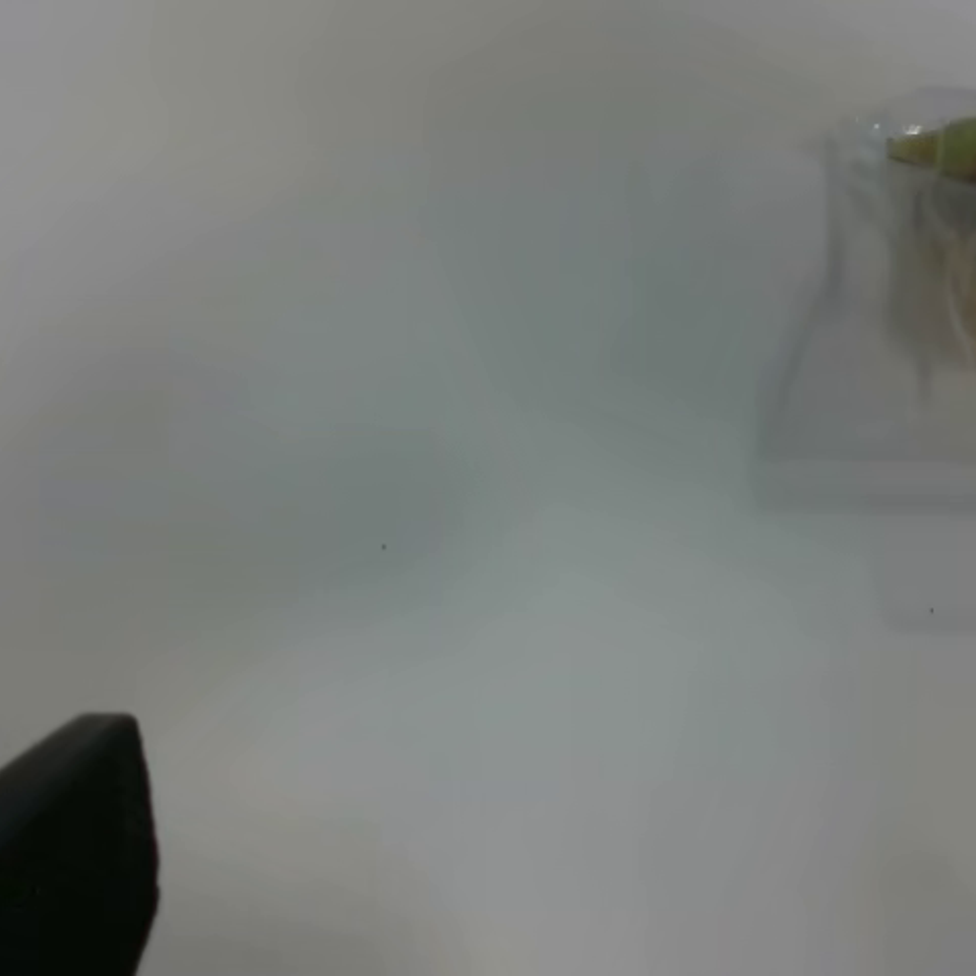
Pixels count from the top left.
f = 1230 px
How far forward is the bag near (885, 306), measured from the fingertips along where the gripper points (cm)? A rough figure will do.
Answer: 39 cm
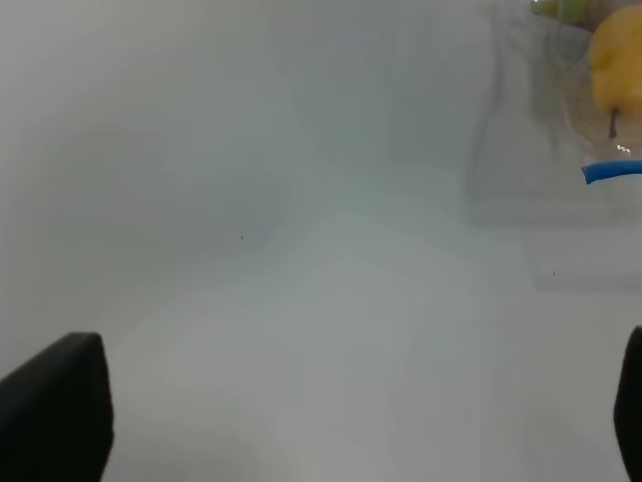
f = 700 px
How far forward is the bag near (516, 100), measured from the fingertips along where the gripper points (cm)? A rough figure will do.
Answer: 39 cm
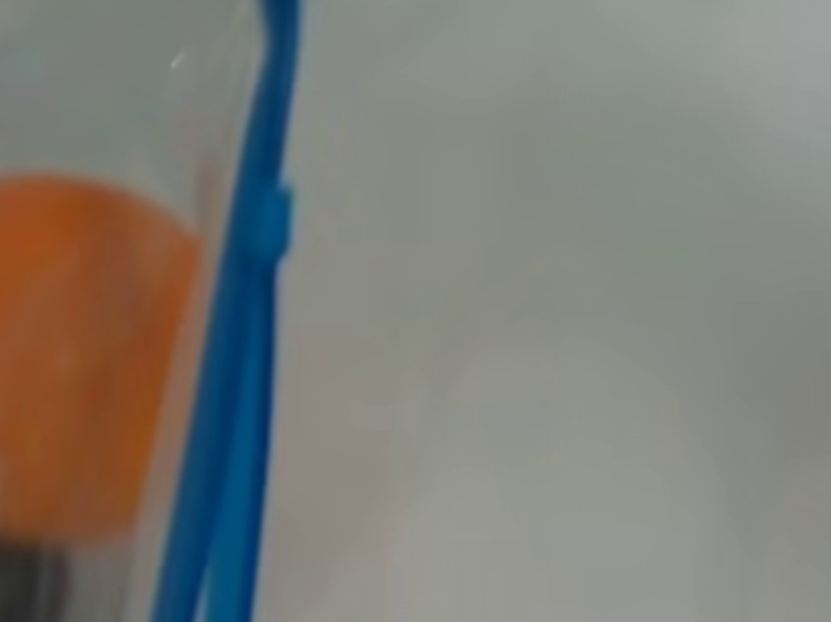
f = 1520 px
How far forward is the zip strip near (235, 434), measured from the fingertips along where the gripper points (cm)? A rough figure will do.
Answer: 23 cm
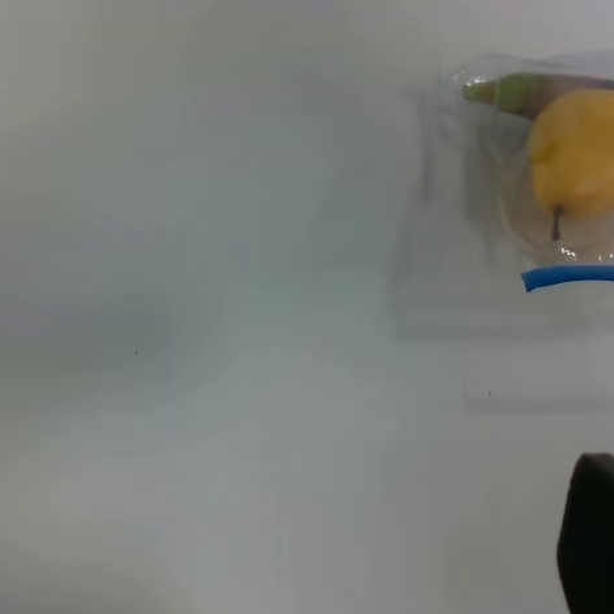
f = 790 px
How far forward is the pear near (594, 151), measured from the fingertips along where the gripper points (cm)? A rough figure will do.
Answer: 35 cm
